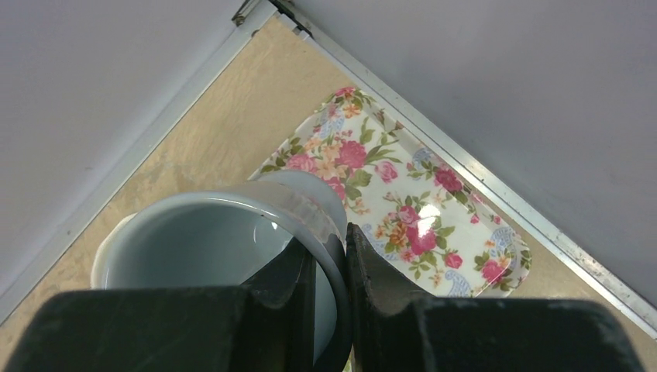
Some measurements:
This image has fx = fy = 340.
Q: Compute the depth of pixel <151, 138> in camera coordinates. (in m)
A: 0.349 m
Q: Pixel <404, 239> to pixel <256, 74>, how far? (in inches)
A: 8.2 in
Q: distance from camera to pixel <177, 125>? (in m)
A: 0.337 m
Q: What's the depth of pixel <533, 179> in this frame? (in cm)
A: 26.3 cm
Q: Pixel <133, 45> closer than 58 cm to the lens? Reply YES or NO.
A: YES
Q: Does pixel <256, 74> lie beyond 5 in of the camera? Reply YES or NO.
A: YES
